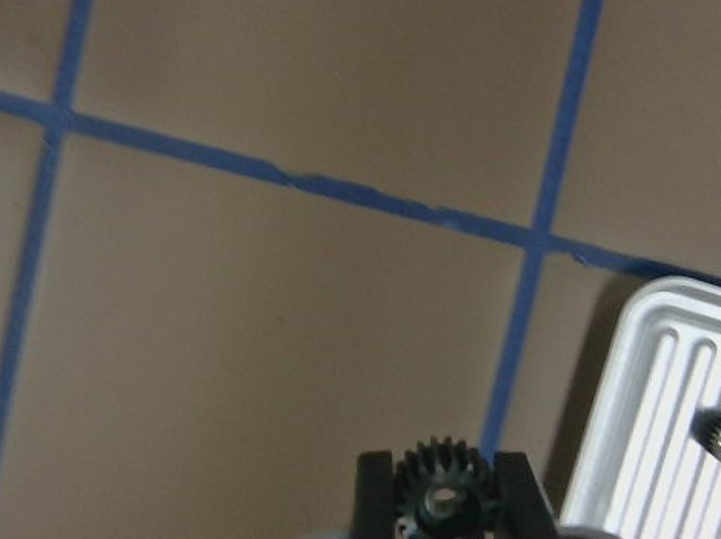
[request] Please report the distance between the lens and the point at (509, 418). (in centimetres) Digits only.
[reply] 36
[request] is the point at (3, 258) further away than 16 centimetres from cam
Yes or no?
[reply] yes
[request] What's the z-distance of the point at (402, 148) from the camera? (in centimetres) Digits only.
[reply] 34
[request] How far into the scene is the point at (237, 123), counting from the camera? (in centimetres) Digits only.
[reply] 35
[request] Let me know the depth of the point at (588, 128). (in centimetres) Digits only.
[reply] 34
